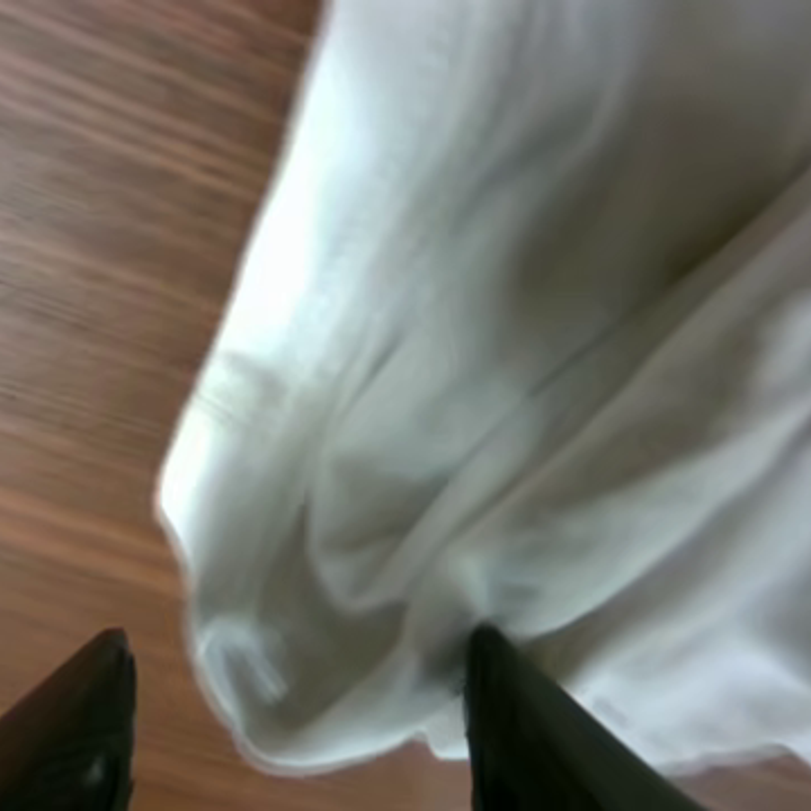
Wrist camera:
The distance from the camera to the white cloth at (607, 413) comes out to 102 millimetres.
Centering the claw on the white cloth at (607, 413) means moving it 43 millimetres right and 27 millimetres up.
